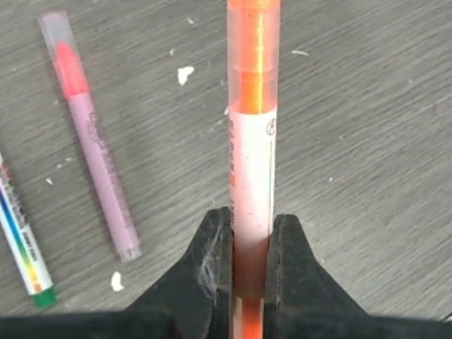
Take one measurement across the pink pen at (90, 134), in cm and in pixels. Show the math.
True span ≈ 11.8 cm
Endpoints: (50, 11), (132, 258)
Span in the image = √((132 - 50)² + (258 - 11)²) = 260 px
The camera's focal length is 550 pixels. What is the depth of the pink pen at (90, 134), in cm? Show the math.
Distance = focal length · true span / span in the image = 550 · 11.8 / 260 = 25.0 cm
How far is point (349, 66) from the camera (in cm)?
30.5
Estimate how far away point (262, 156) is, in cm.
11.6
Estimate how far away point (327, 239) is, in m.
0.30
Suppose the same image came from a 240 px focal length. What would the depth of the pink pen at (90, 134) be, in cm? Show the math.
Distance = focal length · true span / span in the image = 240 · 11.8 / 260 = 10.9 cm
